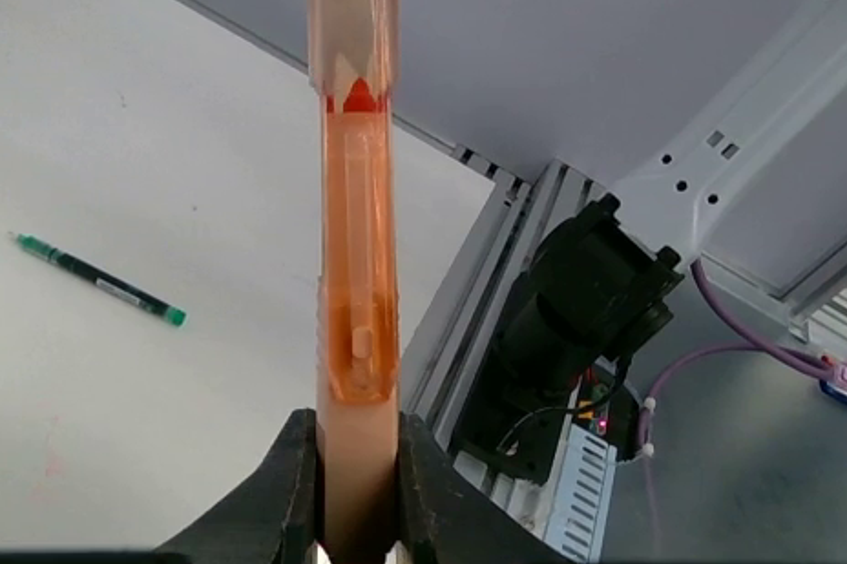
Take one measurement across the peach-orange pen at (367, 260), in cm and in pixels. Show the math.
Real span ≈ 1.1 cm
Endpoints: (323, 261), (394, 260)
Span in pixels = √((394 − 323)² + (261 − 260)²) = 71 px
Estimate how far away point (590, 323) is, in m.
0.43
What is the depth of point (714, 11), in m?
0.62
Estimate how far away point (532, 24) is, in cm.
67.7
